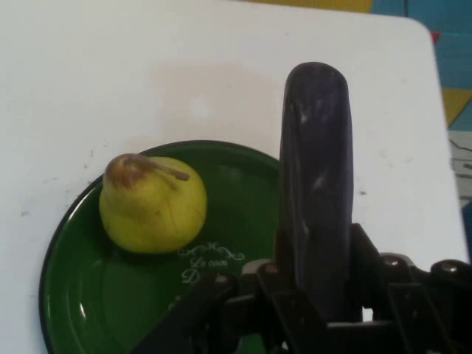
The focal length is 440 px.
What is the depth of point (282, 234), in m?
0.172
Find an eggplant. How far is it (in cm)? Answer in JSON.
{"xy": [316, 177], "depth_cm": 16.8}
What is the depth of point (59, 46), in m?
0.461
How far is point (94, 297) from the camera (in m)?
0.337
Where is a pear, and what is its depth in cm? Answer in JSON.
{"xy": [153, 203], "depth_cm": 30.4}
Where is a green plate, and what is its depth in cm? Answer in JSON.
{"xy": [80, 295], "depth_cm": 33.1}
